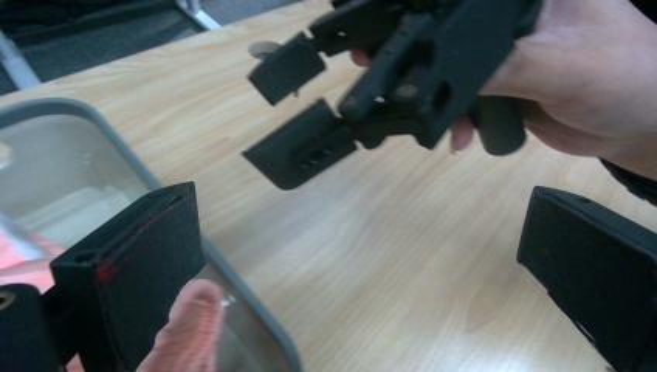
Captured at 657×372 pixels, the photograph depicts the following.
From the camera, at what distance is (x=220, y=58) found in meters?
0.438

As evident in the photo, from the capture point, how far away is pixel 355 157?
35.7 centimetres

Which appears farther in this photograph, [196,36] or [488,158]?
[196,36]

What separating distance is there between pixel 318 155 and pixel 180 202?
2.40 inches

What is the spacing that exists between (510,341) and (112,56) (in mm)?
1626

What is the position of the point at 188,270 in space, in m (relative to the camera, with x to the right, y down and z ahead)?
(-0.035, 0.021, 0.084)

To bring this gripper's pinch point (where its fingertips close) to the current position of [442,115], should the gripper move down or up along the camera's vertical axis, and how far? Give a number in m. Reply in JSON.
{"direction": "up", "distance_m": 0.031}

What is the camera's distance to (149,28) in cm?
150.2

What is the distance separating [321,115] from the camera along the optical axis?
0.124 metres

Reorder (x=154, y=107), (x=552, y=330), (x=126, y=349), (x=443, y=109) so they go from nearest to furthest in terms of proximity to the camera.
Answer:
(x=126, y=349)
(x=443, y=109)
(x=552, y=330)
(x=154, y=107)

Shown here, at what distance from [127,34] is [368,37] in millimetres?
1670

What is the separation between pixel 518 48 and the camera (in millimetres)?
129

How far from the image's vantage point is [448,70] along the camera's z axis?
0.361ft

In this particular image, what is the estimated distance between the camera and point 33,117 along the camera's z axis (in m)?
0.230

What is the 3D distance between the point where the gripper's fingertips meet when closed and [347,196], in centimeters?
21.1

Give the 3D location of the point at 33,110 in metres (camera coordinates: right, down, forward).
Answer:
(-0.201, -0.052, 0.227)

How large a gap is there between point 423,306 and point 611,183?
29.3cm

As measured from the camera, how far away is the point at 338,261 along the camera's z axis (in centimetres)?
28.1

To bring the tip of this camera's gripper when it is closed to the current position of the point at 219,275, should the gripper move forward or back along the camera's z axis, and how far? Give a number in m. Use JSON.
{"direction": "forward", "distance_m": 0.067}

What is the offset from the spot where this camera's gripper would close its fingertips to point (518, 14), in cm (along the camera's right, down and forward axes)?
(5.8, -6.8, 0.5)

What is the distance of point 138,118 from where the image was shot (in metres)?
0.352

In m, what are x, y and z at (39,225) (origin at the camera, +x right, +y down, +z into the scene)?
(-0.228, 0.031, 0.262)

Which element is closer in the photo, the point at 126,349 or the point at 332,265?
the point at 126,349

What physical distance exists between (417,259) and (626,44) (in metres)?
0.201

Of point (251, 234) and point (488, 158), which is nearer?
point (251, 234)

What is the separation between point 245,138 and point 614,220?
32.6 cm

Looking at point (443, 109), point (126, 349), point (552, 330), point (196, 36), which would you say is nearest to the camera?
point (126, 349)
